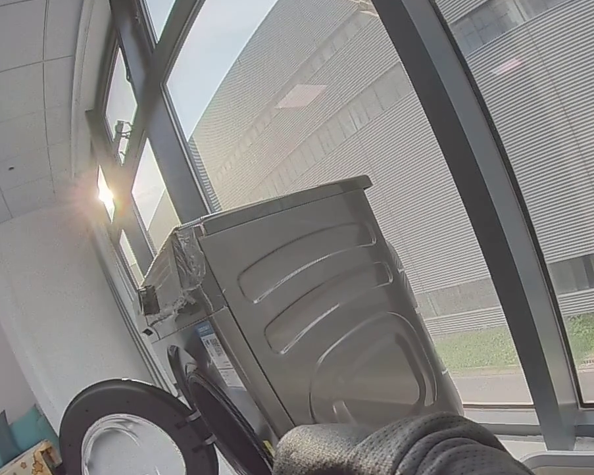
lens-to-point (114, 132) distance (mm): 2752
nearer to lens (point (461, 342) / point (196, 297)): point (196, 297)
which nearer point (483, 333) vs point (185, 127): point (483, 333)
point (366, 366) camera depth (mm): 556
